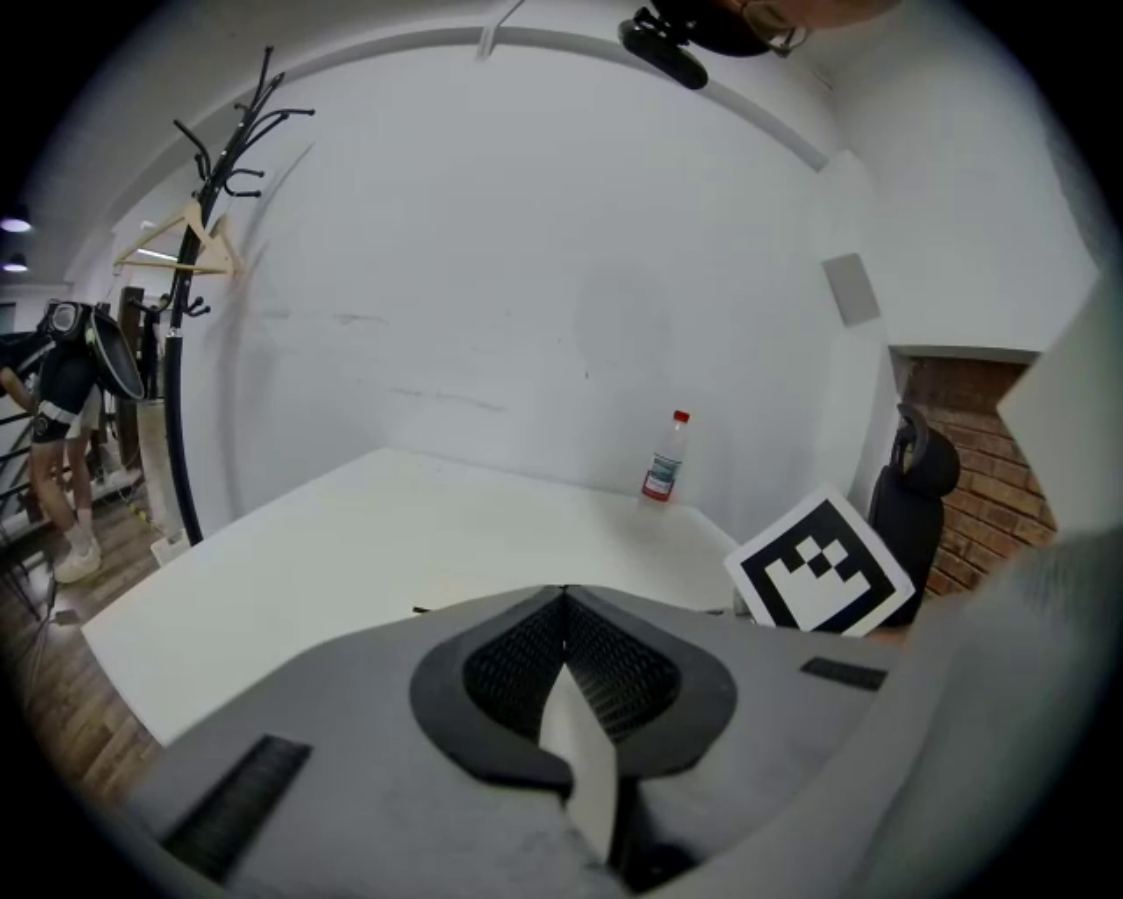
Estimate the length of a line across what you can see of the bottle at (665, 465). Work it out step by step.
Actual size: about 19.6 cm
Edge pixels: (653, 499), (684, 414)
Size in the image = sqrt((684 - 653)^2 + (499 - 414)^2) = 90 px
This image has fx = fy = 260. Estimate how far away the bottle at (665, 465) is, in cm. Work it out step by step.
Distance from the camera = focal length * actual size / size in the image = 260 * 19.6 / 90 = 56.6 cm
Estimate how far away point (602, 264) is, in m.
0.544
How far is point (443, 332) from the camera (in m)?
0.545
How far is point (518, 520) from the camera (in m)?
0.428
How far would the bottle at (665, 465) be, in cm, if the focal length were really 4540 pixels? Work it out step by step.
Distance from the camera = focal length * actual size / size in the image = 4540 * 19.6 / 90 = 988.7 cm
